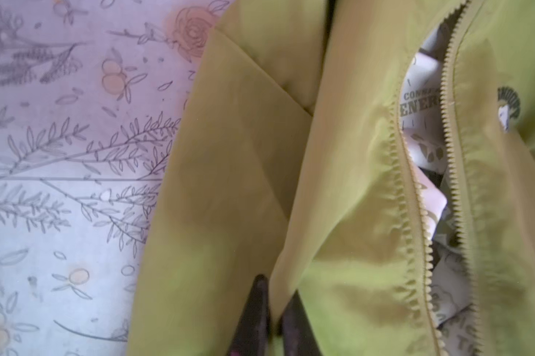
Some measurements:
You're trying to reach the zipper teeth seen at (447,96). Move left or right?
right

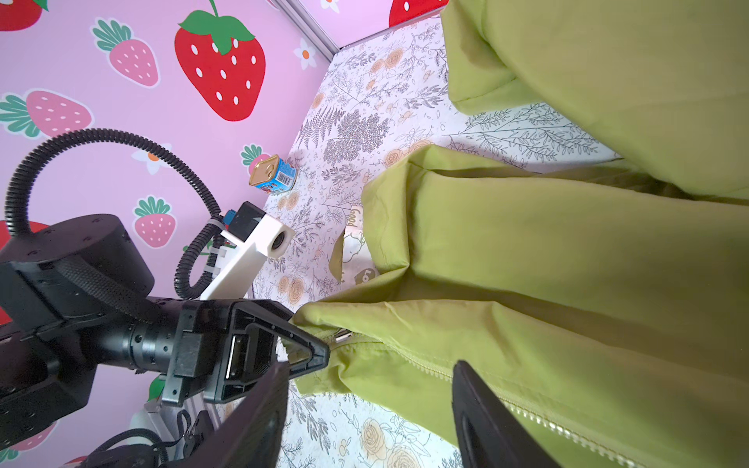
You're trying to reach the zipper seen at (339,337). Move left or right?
left

